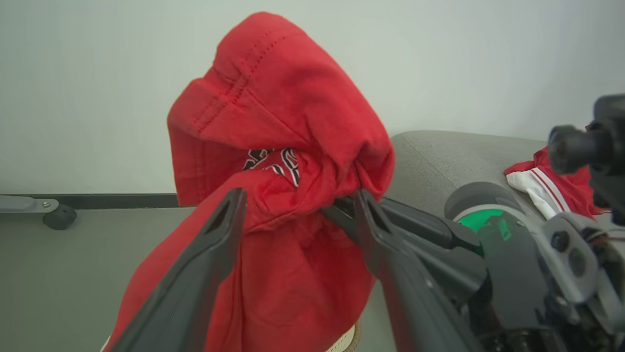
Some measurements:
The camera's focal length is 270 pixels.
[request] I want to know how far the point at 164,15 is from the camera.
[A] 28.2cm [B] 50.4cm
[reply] [B]
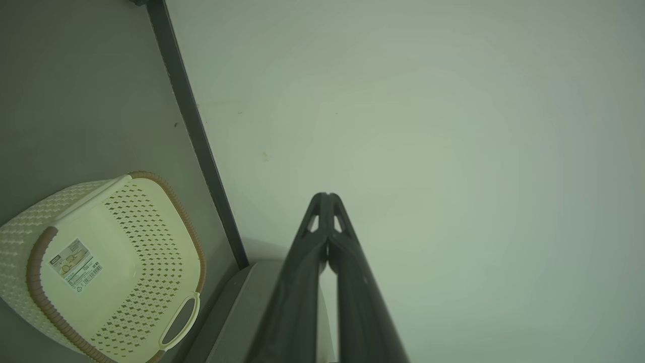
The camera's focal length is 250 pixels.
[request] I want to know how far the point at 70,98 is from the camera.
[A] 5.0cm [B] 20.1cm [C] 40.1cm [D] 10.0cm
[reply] [C]
